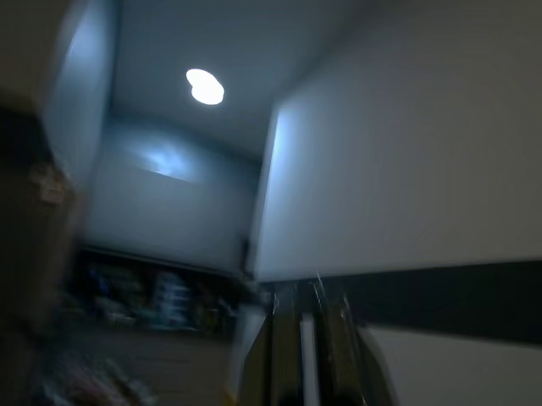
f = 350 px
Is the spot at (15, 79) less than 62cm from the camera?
No.
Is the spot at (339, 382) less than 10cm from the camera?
Yes.
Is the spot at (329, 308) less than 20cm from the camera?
Yes.
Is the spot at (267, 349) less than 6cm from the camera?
No.
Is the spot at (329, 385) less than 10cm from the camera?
Yes.
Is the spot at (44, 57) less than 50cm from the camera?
No.
